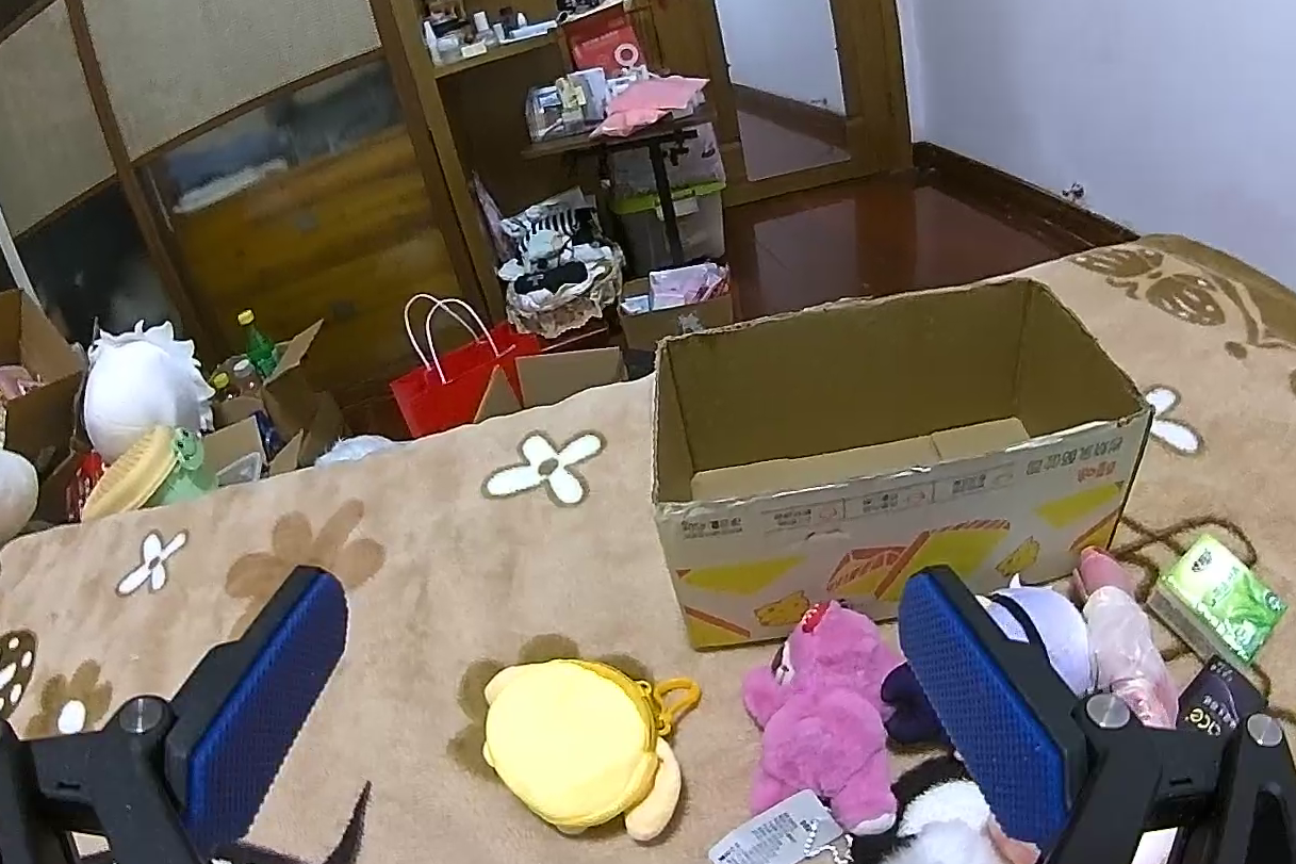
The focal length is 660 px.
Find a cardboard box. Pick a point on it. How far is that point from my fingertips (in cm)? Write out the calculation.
Where the fingertips would meet: at (623, 554), depth ≈ 13.1 cm
Cardboard box: at (712, 309), depth ≈ 134.9 cm
Ahead = object depth - fingertip depth = 134.9 - 13.1 = 121.8 cm
Right of the fingertips ≈ 18.3 cm
Down from the fingertips ≈ -18.7 cm
Straight-line distance = √(ahead² + right² + down²) = √(121.8² + 18.3² + (-18.7)²) = 124.6 cm
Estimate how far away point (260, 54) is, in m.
1.059
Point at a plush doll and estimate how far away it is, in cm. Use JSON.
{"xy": [819, 708], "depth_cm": 24.6}
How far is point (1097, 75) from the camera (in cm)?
118.3
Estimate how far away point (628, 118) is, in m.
1.150
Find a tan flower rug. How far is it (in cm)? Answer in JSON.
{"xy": [493, 544], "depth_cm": 43.1}
